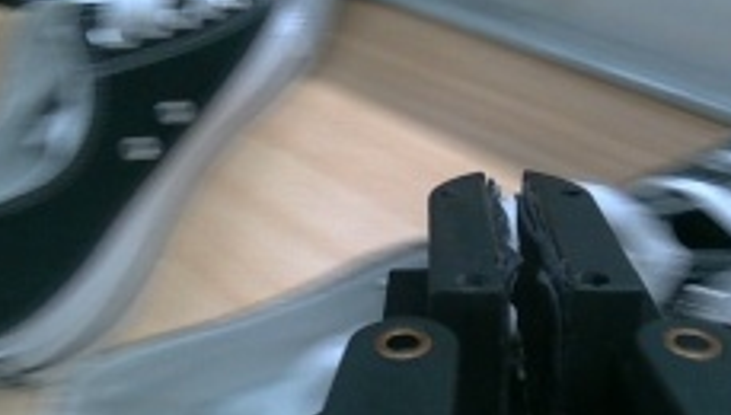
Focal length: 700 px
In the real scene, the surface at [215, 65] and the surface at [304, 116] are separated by 44mm, point to point.
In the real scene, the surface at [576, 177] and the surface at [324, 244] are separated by 99mm, point to point.
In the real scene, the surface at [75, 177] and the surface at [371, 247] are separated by 116mm, point to point.
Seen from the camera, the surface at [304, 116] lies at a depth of 319mm.
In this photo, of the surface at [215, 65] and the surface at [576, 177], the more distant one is the surface at [215, 65].
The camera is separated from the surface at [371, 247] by 260mm.
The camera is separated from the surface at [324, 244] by 266mm.
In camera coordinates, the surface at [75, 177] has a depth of 276mm.
